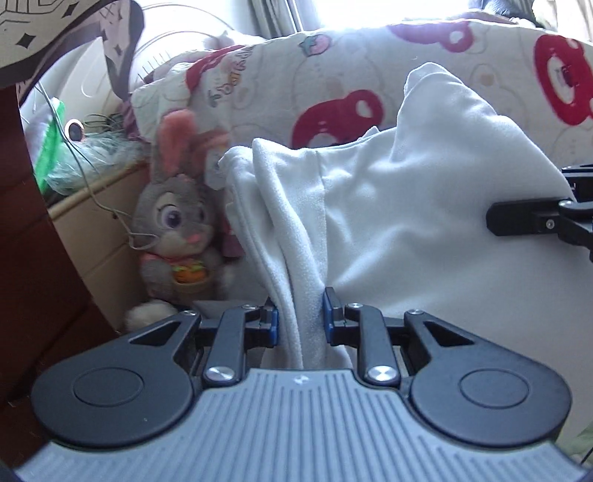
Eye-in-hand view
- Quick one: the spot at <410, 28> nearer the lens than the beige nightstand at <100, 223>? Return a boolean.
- true
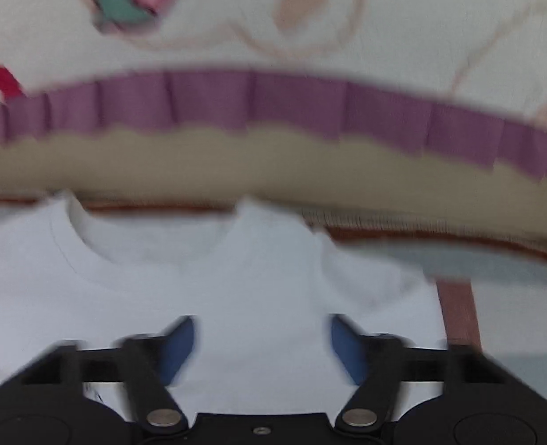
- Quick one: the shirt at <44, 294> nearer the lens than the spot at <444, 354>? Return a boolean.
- false
